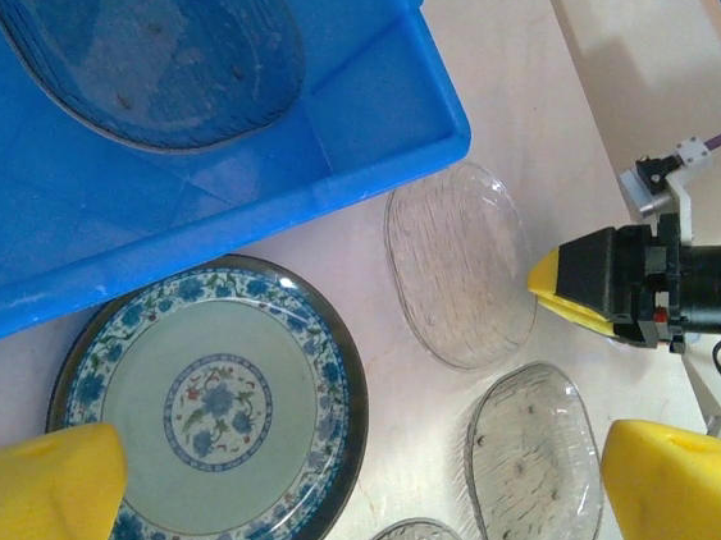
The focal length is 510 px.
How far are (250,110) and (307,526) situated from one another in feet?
0.71

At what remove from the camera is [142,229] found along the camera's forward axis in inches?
9.09

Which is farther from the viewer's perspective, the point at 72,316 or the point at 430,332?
the point at 430,332

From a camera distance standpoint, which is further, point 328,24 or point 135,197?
point 328,24

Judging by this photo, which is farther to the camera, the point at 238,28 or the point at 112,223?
the point at 238,28

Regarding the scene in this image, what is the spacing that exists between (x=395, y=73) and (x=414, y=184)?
0.12 meters

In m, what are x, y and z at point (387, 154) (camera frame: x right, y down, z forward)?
(0.014, -0.062, 0.269)

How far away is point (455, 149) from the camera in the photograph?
0.23 m

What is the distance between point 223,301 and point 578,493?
0.33m

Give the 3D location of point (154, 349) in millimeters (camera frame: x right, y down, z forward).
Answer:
(-92, 36, 224)

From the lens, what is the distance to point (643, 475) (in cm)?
8.3

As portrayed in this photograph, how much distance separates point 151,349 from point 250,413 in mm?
58

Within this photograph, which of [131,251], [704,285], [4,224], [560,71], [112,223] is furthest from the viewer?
[560,71]

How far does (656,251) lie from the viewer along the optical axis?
1.031 feet

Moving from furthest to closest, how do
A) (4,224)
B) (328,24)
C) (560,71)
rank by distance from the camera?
1. (560,71)
2. (328,24)
3. (4,224)

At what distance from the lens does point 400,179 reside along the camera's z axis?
0.21m

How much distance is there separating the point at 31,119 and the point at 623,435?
0.795 feet

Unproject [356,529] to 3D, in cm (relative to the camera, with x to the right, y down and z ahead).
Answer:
(-0.2, 14.1, 27.5)

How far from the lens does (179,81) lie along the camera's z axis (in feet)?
0.82

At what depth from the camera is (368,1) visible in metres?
0.24

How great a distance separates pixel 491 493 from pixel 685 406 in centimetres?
33.8

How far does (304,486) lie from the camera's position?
25.5 cm

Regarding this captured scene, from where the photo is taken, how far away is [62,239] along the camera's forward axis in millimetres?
210
